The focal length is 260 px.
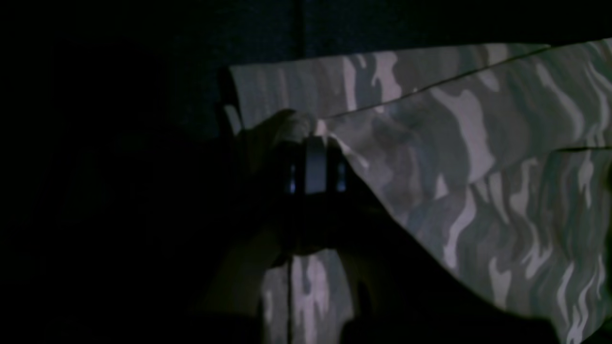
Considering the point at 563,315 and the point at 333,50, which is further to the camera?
the point at 563,315

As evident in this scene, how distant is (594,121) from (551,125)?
0.038 m

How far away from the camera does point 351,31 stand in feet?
0.472

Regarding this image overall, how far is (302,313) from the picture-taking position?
143 millimetres

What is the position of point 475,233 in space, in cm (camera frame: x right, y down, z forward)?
(10.7, 3.8, 16.8)

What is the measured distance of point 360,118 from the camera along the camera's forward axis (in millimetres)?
144

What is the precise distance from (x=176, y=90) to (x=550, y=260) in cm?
26.9

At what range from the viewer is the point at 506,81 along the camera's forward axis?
161mm

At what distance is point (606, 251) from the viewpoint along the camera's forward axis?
0.681ft

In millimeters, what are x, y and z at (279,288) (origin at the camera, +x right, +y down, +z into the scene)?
(-17, 60, 136)

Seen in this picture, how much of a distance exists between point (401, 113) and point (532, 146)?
0.301ft

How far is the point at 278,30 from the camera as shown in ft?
0.441

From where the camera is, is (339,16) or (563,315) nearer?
(339,16)

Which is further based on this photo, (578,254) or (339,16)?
(578,254)

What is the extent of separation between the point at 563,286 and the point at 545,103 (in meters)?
0.141

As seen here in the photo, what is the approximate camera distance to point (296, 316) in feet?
0.468

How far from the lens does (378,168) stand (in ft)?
0.448

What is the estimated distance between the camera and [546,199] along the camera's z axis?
184mm

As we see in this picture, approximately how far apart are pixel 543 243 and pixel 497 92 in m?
0.115

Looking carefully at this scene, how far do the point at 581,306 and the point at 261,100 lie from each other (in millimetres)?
290

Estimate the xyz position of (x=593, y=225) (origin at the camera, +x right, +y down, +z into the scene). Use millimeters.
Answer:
(223, 40, 201)
